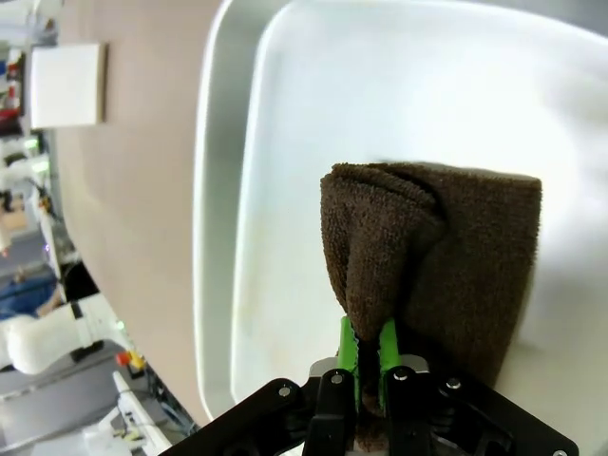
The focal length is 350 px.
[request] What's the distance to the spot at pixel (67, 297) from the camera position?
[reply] about 79.3 inches
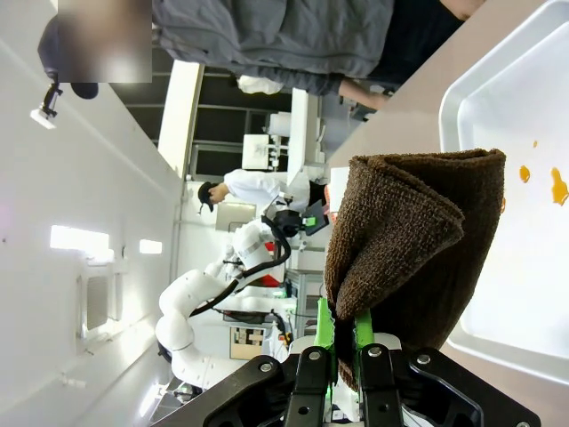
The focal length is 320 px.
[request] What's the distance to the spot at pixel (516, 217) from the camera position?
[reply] about 11.6 inches
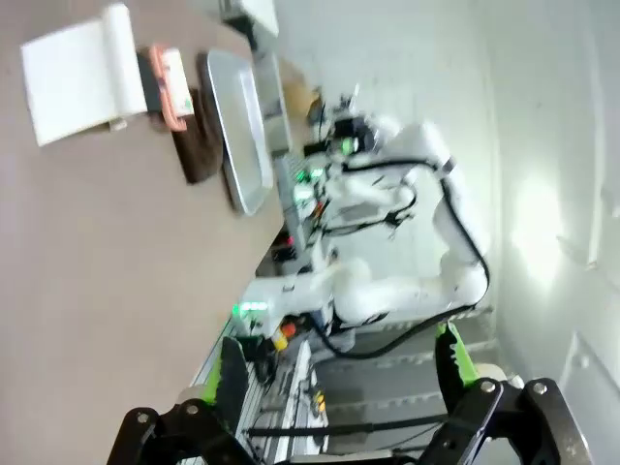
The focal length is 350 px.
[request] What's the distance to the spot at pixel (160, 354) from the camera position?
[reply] about 15.8 inches
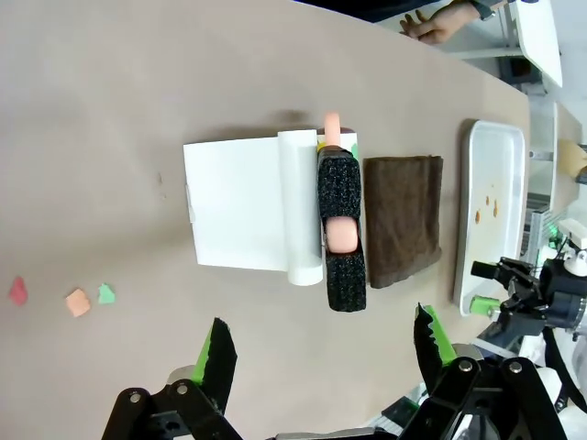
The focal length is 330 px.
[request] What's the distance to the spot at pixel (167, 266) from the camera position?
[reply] about 10.4 inches
